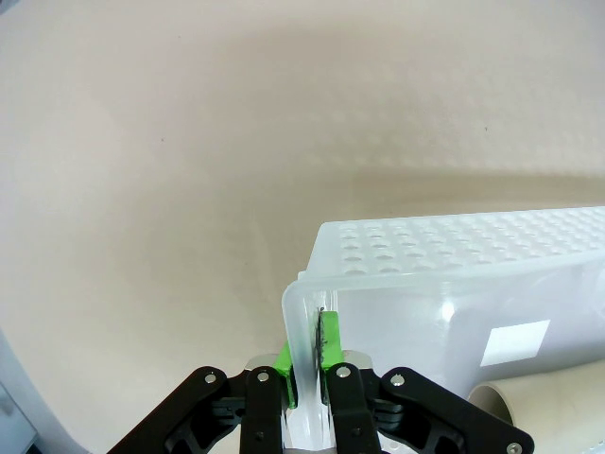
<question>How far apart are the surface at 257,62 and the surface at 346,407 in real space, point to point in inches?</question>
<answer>6.3 inches</answer>
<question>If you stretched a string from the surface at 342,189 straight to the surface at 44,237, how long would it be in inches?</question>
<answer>9.7 inches</answer>
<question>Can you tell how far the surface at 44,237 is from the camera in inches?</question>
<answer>9.2 inches</answer>
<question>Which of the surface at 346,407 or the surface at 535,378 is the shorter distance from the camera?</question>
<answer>The surface at 346,407</answer>
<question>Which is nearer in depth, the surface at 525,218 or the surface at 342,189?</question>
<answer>The surface at 525,218</answer>
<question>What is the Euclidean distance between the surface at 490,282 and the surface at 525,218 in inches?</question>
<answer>1.9 inches</answer>
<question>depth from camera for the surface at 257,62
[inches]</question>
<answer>6.3 inches</answer>
